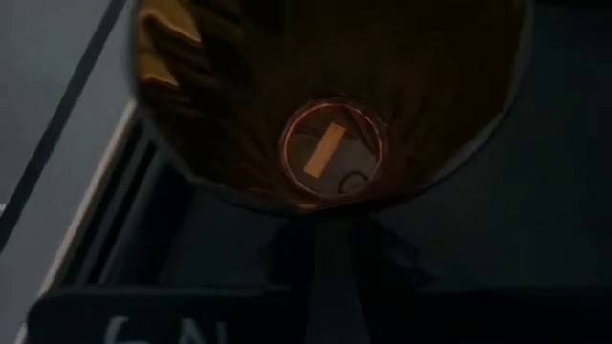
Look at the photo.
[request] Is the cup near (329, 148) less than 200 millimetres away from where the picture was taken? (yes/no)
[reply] Yes
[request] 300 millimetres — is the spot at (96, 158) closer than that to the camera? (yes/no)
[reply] Yes
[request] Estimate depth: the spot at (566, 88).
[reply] Around 156 millimetres
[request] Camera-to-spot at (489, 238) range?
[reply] Around 146 millimetres
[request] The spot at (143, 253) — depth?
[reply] Around 165 millimetres
